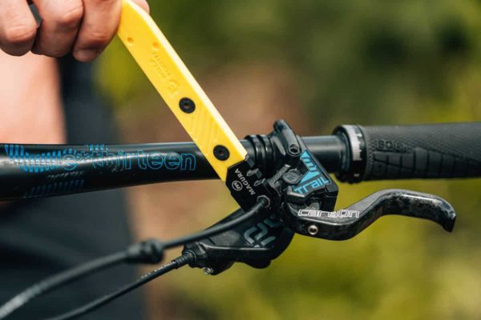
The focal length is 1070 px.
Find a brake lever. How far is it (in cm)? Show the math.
Location: (372, 213)
Endpoints: (290, 224), (449, 205)
Size in the image = √((449 - 290)² + (224 - 205)²) = 160 px
Actual size ≈ 9.1 cm
Depth = focal length × actual size / size in the image = 1070 × 9.1 / 160 = 60.9 cm
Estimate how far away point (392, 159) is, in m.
0.684
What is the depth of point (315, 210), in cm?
60.2
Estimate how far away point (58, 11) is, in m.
0.602
